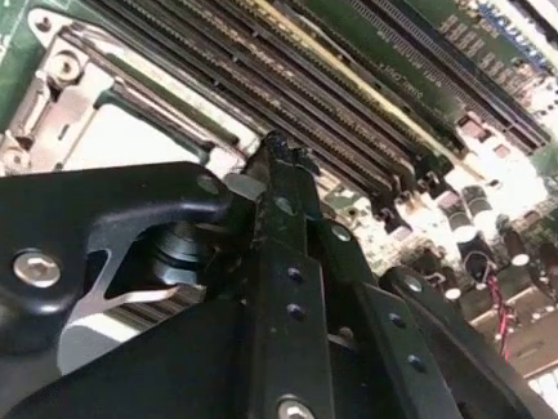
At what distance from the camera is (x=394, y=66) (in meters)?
0.160

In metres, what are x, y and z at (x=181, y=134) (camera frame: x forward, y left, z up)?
(0.174, 0.034, 0.026)

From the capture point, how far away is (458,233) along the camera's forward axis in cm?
19.3

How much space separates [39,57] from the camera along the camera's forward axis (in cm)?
16.0

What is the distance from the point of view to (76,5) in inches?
5.90

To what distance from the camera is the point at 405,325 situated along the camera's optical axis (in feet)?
0.301

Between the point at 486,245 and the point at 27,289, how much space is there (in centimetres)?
17.8

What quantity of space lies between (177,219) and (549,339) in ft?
0.542

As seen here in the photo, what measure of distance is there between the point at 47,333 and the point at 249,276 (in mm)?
36

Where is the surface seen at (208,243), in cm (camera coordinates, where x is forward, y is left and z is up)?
(10.9, 1.5, -0.7)

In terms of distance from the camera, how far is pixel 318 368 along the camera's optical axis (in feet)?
0.239

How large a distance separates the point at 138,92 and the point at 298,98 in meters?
0.052

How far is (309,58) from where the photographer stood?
0.520 feet

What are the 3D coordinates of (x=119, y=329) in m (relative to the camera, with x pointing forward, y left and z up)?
(0.247, 0.078, -0.059)

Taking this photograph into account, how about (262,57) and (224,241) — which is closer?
(224,241)

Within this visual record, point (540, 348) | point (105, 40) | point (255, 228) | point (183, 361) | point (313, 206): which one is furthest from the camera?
point (540, 348)

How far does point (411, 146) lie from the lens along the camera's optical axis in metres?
0.172

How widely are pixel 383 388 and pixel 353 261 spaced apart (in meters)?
0.039

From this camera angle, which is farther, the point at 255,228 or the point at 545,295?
the point at 545,295

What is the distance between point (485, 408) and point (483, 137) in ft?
0.337

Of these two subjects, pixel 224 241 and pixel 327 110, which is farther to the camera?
pixel 327 110

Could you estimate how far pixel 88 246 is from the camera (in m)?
0.081

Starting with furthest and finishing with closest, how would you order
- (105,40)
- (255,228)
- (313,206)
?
(105,40) → (313,206) → (255,228)
